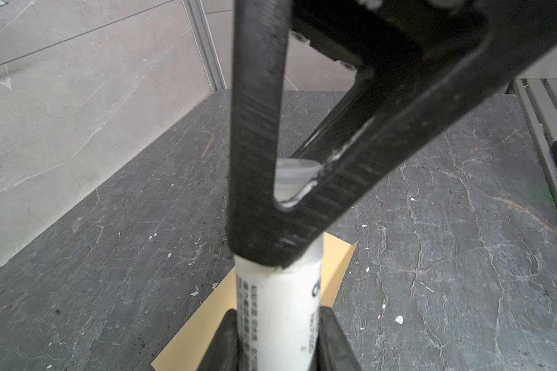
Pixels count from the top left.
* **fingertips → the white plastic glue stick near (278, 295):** 1.4 inches
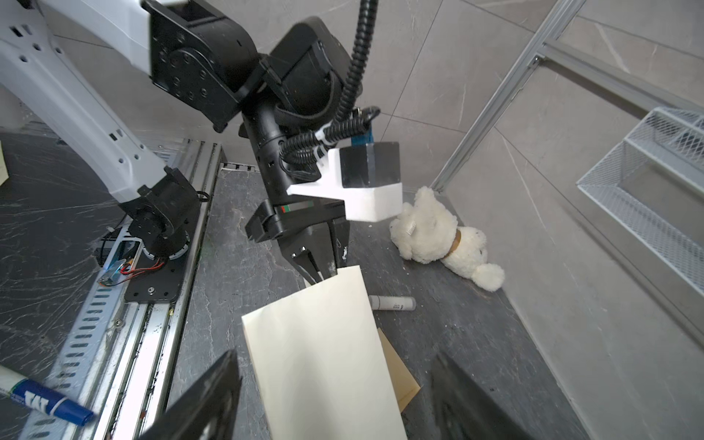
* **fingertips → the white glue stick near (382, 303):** 16.0 inches
